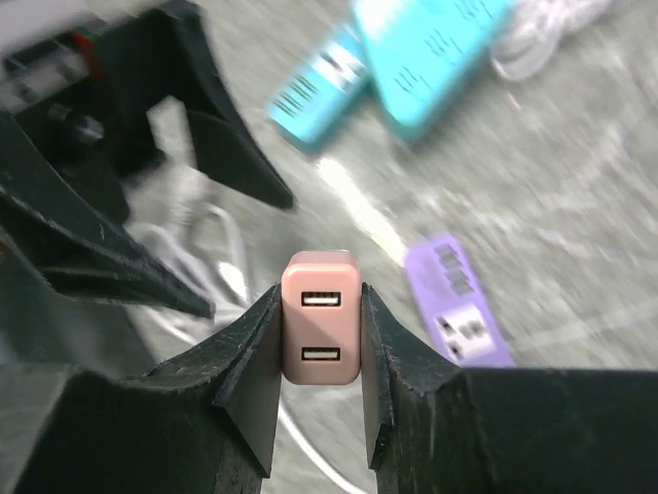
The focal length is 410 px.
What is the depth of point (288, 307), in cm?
12.9
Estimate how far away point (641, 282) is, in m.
0.326
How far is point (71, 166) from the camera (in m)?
0.194
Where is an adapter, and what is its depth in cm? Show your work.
Location: (325, 87)
Edge pixels: (302, 67), (349, 109)
Span in pixels = √((349 - 302)² + (109 - 67)²) = 63 px
Actual span ≈ 6.0 cm
Depth = focal length × actual span / span in pixels = 410 × 6.0 / 63 = 39.0 cm
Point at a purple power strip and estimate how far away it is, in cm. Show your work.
Location: (450, 301)
Edge pixels: (426, 323), (484, 296)
Span in pixels = √((484 - 426)² + (323 - 296)²) = 64 px
Actual span ≈ 4.9 cm
Depth = focal length × actual span / span in pixels = 410 × 4.9 / 64 = 31.4 cm
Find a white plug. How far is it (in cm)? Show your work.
Location: (465, 331)
Edge pixels: (456, 309), (474, 356)
Span in pixels = √((474 - 456)² + (356 - 309)²) = 50 px
Actual span ≈ 3.7 cm
Depth = focal length × actual span / span in pixels = 410 × 3.7 / 50 = 30.3 cm
